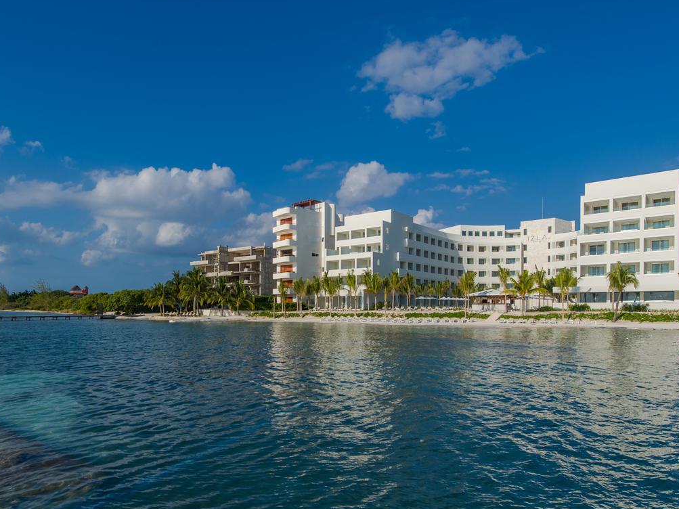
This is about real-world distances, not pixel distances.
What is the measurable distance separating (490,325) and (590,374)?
44885 millimetres

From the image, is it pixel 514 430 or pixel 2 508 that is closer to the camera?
pixel 2 508

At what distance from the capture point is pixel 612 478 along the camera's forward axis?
1288cm

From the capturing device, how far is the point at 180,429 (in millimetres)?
17057

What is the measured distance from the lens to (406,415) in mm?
19048

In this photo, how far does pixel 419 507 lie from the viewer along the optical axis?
10957 millimetres

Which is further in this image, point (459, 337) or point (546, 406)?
point (459, 337)

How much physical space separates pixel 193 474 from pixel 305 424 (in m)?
5.58

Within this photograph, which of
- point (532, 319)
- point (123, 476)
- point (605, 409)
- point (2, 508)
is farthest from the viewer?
point (532, 319)

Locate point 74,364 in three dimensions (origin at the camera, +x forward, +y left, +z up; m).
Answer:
(35.09, 19.65, -8.17)

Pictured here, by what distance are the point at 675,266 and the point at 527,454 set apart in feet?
257

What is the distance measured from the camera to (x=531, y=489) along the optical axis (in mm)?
12119

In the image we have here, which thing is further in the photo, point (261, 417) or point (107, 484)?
point (261, 417)

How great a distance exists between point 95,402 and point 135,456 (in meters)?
9.09

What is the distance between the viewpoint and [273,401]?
848 inches

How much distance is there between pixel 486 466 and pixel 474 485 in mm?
1467

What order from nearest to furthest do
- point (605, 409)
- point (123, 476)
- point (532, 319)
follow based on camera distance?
1. point (123, 476)
2. point (605, 409)
3. point (532, 319)

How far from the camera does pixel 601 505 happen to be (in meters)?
11.2

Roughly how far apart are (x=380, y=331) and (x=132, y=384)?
41477 millimetres

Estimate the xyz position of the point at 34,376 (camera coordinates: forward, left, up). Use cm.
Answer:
(2926, 1892, -759)

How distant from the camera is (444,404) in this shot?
827 inches

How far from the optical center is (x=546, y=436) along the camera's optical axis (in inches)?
646

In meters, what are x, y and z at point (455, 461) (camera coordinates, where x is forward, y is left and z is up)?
(13.89, -3.29, -5.90)
